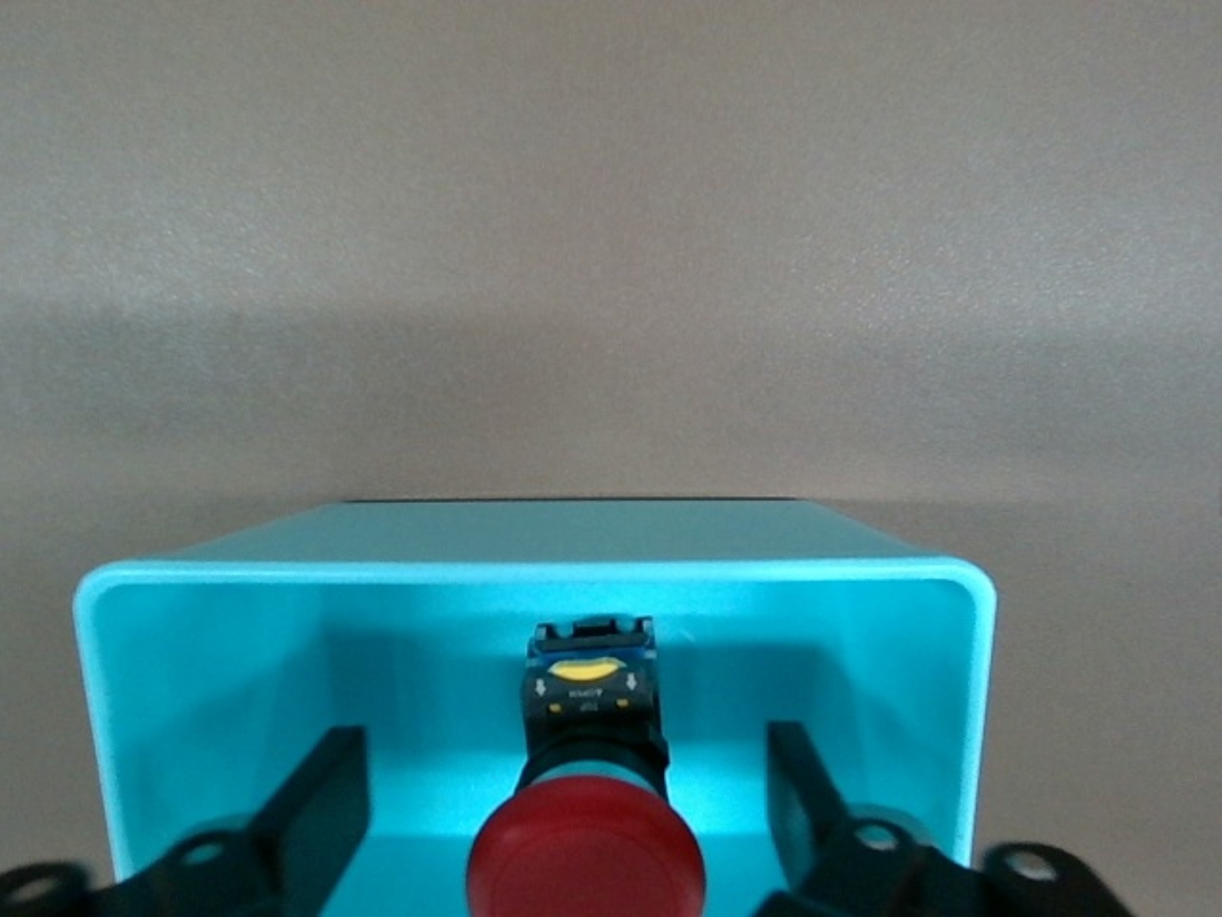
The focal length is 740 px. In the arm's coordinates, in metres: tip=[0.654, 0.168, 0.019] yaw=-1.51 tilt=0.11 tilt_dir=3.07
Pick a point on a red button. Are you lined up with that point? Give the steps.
Red button: at (579, 845)
Spot straight below the gripper: (570, 746)
Error right in the picture ≈ 0.006 m
Error up in the picture ≈ 0.011 m, after correcting for the viewing angle (in raw pixels, the point is below the landing spot)
Picture right, in the arm's axes = (cos(yaw), sin(yaw)) = (cos(-1.51), sin(-1.51)) = (0.061, -0.998)
Picture up, in the arm's axes = (-sin(yaw), cos(yaw)) = (0.998, 0.061)
Move = error right × picture right + error up × picture up = 0.006 × (0.061, -0.998) + 0.011 × (0.998, 0.061) = (0.011, -0.005) m
Target = tip + move = (0.654, 0.168) + (0.011, -0.005) = (0.665, 0.163) m
Length of the move = √(0.011² + (-0.005)²) = 0.012 m
Lined up (within 0.02 m)? 0.012 < 0.02, so yes
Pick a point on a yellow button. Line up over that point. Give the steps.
Yellow button: at (575, 669)
Spot straight below the gripper: (570, 746)
Error right in the picture ≈ 0.002 m
Error up in the picture ≈ 0.021 m
Picture right, in the arm's axes = (cos(yaw), sin(yaw)) = (cos(-1.51), sin(-1.51)) = (0.061, -0.998)
Picture up, in the arm's axes = (-sin(yaw), cos(yaw)) = (0.998, 0.061)
Move = error right × picture right + error up × picture up = 0.002 × (0.061, -0.998) + 0.021 × (0.998, 0.061) = (0.021, -0.001) m
Target = tip + move = (0.654, 0.168) + (0.021, -0.001) = (0.675, 0.167) m
Length of the move = √(0.021² + (-0.001)²) = 0.021 m
Already lined up (within 0.02 m)? 0.021 ≥ 0.02, so no
